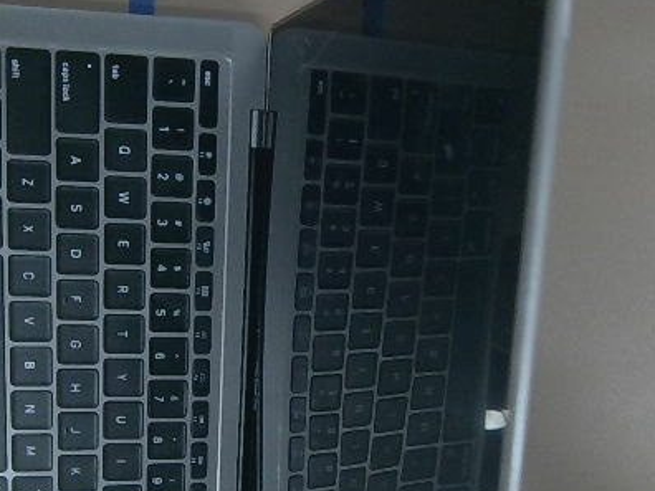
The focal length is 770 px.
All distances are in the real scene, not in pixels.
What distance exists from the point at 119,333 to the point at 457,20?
200 millimetres

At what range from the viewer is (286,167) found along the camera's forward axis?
0.964 feet

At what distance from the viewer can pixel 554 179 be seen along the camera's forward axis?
33.8 cm

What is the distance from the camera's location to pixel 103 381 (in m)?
0.310

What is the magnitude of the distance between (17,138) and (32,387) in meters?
0.100

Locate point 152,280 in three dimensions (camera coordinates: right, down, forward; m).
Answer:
(-0.070, 0.014, 0.307)

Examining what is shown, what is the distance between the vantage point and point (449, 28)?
168mm

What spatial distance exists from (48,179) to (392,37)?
157 millimetres

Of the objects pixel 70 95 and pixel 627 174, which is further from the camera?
pixel 627 174

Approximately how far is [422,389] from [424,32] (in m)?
0.085

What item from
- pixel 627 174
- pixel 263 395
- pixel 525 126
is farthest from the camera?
pixel 627 174

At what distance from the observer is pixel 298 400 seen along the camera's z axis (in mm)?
304

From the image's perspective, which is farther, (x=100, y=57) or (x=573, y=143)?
(x=573, y=143)

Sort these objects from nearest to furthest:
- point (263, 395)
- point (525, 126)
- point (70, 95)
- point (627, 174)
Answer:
1. point (525, 126)
2. point (70, 95)
3. point (263, 395)
4. point (627, 174)

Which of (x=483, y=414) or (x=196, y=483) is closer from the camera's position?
(x=483, y=414)

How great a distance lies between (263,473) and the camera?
0.324 m

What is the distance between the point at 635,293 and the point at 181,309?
204mm

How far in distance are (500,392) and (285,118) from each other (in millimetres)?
177

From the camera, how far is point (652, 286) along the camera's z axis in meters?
0.351

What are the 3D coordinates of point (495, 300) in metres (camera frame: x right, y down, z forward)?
(0.032, 0.010, 0.145)

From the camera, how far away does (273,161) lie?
0.304 m

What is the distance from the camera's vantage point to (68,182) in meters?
0.296

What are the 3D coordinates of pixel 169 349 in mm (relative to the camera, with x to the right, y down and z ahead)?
(-65, 43, 312)
